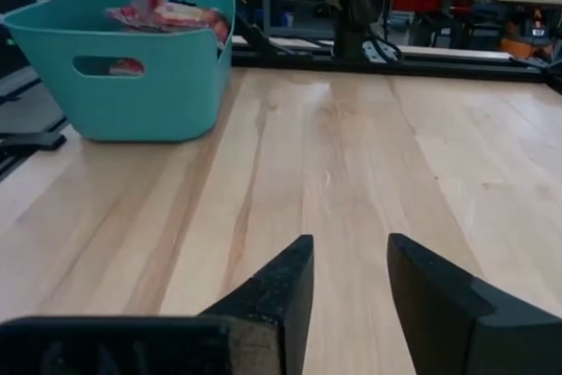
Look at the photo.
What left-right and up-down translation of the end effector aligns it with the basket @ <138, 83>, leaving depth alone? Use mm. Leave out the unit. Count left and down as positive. (177, -38)
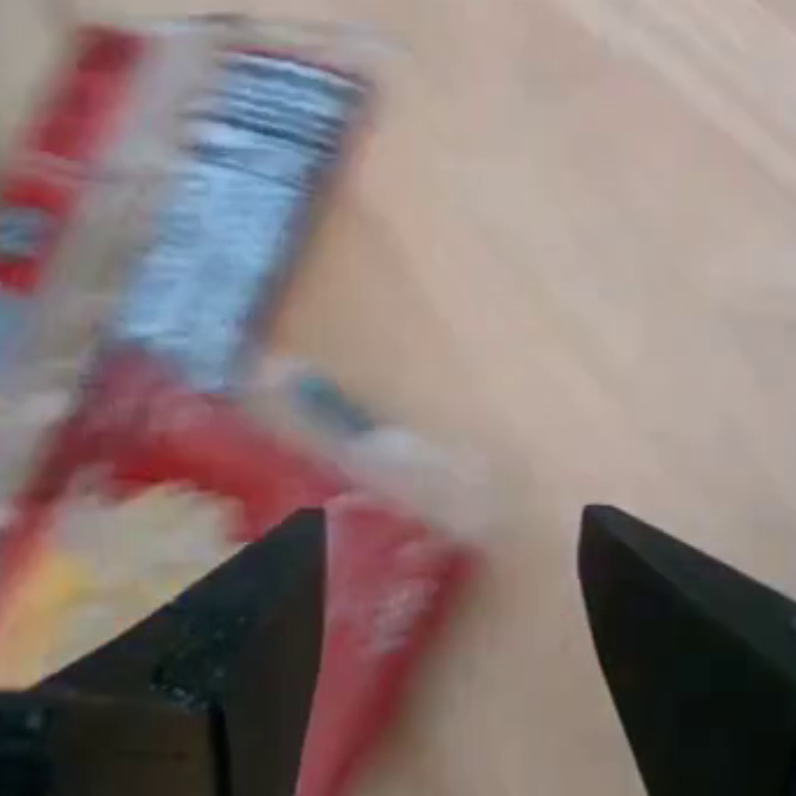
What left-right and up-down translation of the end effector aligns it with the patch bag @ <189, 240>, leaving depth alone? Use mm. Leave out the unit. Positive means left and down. (59, -28)
